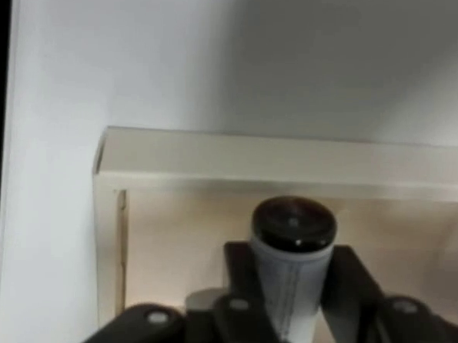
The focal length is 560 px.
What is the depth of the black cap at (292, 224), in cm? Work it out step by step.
Real size ≈ 2.3 cm
Opposite edges: (252, 224), (335, 224)
Size in the image = 335 - 252 = 83 px
Distance from the camera = focal length * real size / size in the image = 560 * 2.3 / 83 = 15.5 cm
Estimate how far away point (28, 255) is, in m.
0.22
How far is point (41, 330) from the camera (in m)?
0.25
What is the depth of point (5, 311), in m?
0.24
